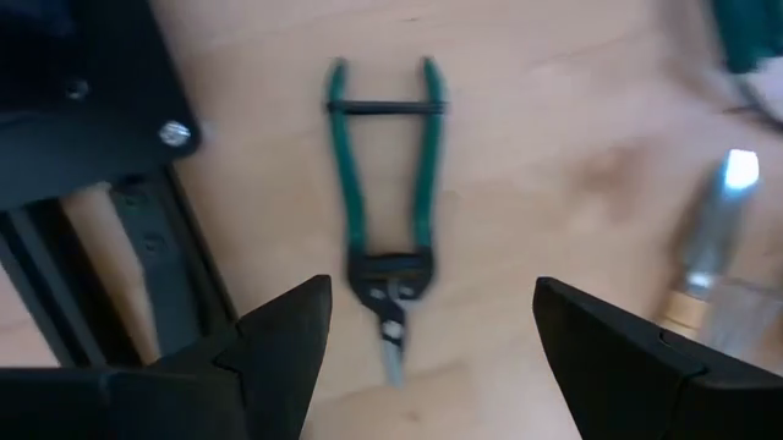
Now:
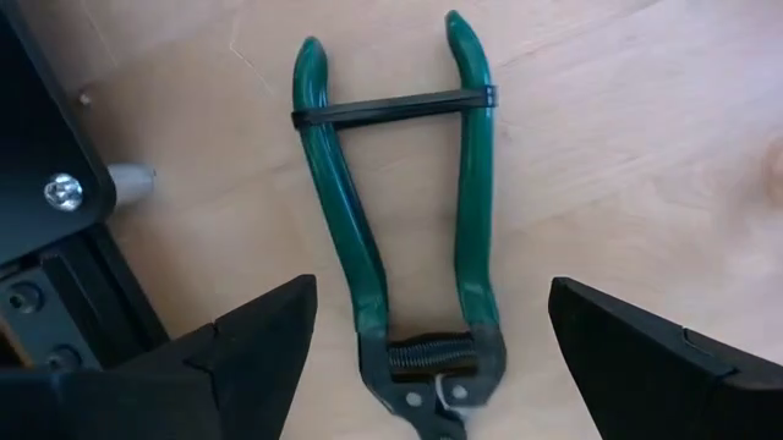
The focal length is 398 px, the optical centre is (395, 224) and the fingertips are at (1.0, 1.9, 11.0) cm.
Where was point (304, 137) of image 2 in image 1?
[331, 119]
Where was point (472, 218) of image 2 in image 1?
[425, 183]
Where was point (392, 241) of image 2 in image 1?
[370, 187]
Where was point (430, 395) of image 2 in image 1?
[388, 291]
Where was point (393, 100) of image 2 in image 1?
[385, 103]
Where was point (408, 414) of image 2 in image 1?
[372, 304]
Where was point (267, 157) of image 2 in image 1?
[295, 123]
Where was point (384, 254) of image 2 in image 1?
[366, 198]
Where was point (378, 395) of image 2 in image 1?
[354, 291]
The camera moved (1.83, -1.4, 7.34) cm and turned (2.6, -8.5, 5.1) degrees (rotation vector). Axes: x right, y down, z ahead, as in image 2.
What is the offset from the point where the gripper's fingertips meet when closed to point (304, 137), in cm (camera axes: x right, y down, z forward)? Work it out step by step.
Same point in image 1: (331, 119)
Lens distortion: small
Corrected for the turn = (331, 119) rotated by (-2.6, 8.5, -5.1) degrees = (383, 143)
Shift in x = 383 - 304 = 79 px
Pixels from centre = 383 - 395 = -12 px
Depth = (focal length · move right - pixels from centre · move ahead) / shift = (398 · 1.83 - (-12) · 7.34) / 79 = (728.34 - (-88.08)) / 79 = 816.42 / 79 = 10.3 cm
Right of the camera = (x - centre x) · depth / focal length = (304 - 395) · 10.3 / 398 = -2.4 cm
Down from the camera = (y - centre y) · depth / focal length = (137 - 224) · 10.3 / 398 = -2.3 cm
Offset = (right, down, depth) - fingertips = (-2.4, -2.3, 10.3) - (1.0, 1.9, 11.0) = (-3.4, -4.2, -0.7) cm
Would closing now pinch that exact spot? no
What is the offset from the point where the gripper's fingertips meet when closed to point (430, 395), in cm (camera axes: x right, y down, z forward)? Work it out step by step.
Same point in image 1: (388, 291)
Lens distortion: small
Corrected for the turn = (388, 291) rotated by (-2.6, 8.5, -5.1) degrees = (454, 308)
Shift in y = 308 - 395 = -87 px
Pixels from centre = 308 - 224 = 84 px
Depth = (focal length · move down - pixels from centre · move ahead) / shift = (398 · (-1.4) - 84 · 7.34) / (-87) = (-557.2 - 616.56) / (-87) = -1173.76 / (-87) = 13.5 cm
Right of the camera = (x - centre x) · depth / focal length = (430 - 395) · 13.5 / 398 = 1.2 cm
Down from the camera = (y - centre y) · depth / focal length = (395 - 224) · 13.5 / 398 = 5.8 cm
Offset = (right, down, depth) - fingertips = (1.2, 5.8, 13.5) - (1.0, 1.9, 11.0) = (0.2, 3.9, 2.5) cm
Would closing now pinch that exact spot? no
